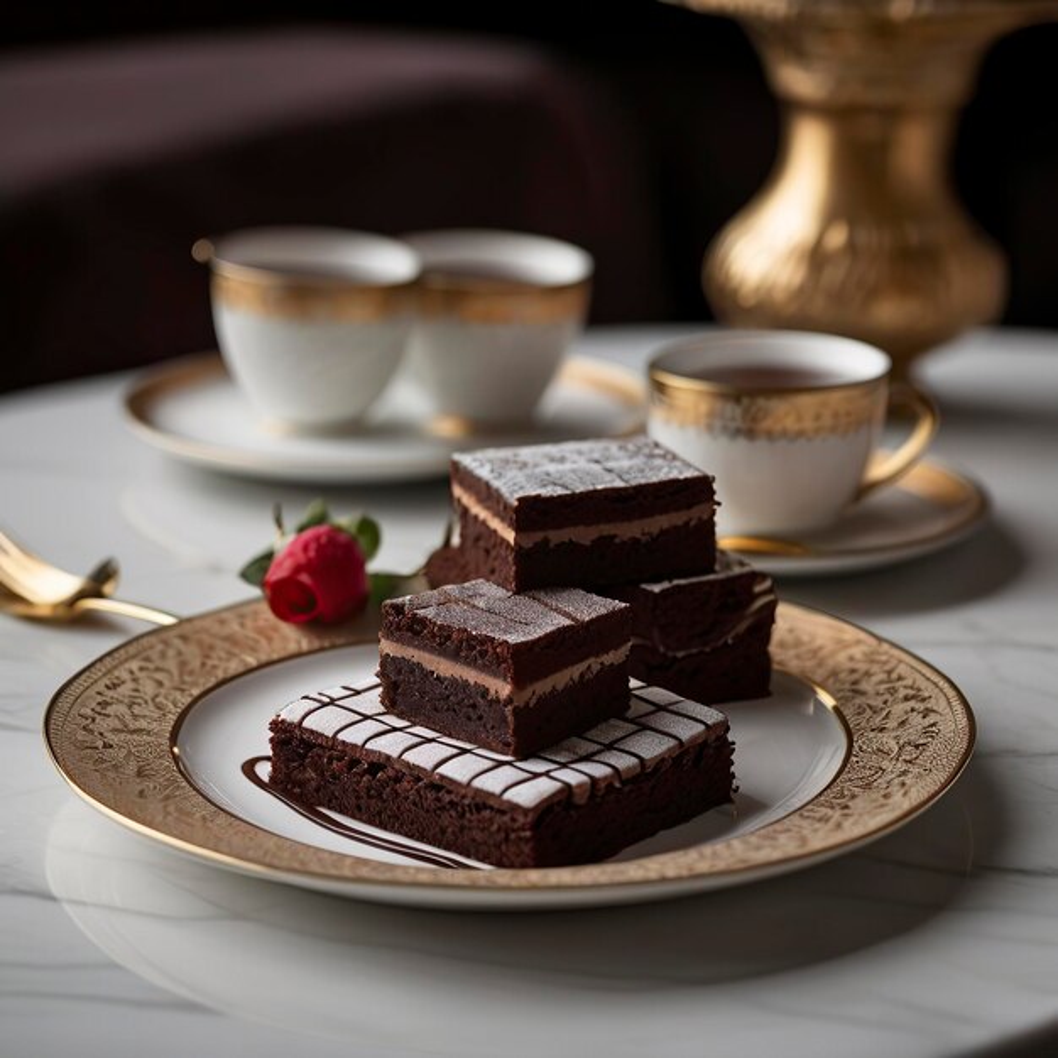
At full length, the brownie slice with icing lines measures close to 125 mm.
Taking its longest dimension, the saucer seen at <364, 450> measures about 201 mm.
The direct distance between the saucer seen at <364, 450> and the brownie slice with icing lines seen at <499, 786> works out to 371 mm.
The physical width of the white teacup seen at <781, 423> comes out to 72 mm.
